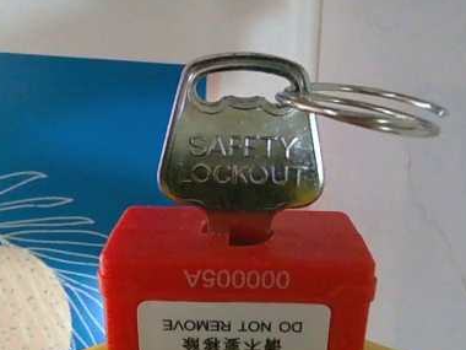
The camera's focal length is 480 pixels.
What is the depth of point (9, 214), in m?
0.544
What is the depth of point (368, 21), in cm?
41.6
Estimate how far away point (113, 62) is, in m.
0.546
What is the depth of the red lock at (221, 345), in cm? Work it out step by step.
Actual span ≈ 3.7 cm
Endpoints: (108, 345), (362, 345)
Apparent span = 362 − 108 = 254 px
Depth = focal length × actual span ÷ apparent span = 480 × 3.7 ÷ 254 = 7.0 cm
